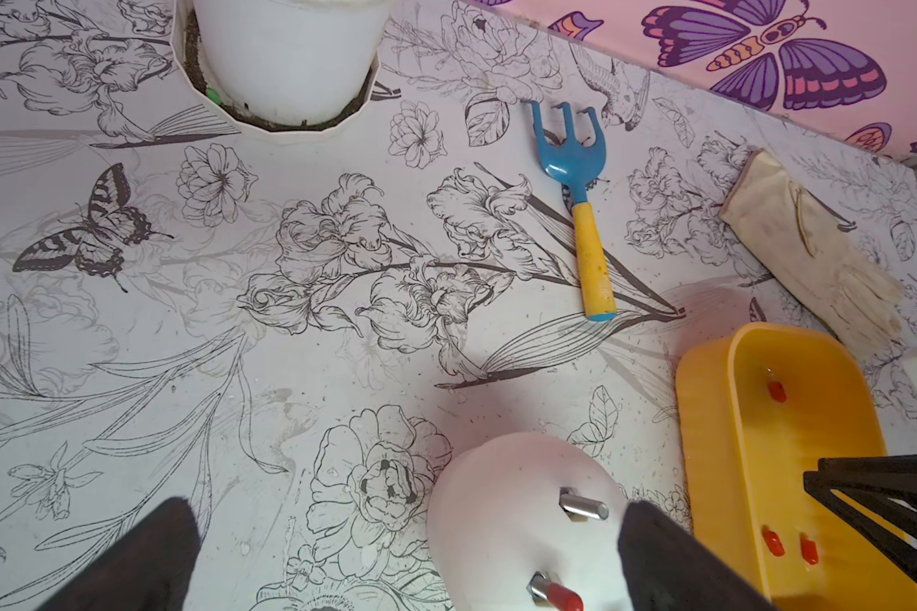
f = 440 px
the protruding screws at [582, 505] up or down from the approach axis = down
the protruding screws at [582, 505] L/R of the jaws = right
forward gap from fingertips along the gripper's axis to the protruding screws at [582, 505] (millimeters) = 85
